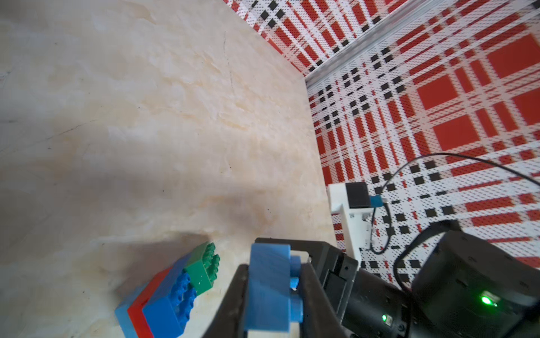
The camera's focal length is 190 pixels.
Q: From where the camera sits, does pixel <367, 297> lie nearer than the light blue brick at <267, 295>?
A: nope
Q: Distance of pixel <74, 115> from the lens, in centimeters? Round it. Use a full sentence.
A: Measured from the camera, pixel <74, 115> is 20cm away.
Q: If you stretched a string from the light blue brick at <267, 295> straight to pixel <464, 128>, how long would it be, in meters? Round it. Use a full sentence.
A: distance from the light blue brick at <267, 295> to pixel <464, 128> is roughly 0.61m
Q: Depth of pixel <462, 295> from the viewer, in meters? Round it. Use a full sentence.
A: Pixel <462, 295> lies at roughly 0.14m from the camera.
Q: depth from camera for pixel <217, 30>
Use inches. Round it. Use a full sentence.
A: In camera coordinates, pixel <217, 30> has a depth of 17in.
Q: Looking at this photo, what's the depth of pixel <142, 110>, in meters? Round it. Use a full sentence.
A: Pixel <142, 110> lies at roughly 0.26m from the camera.
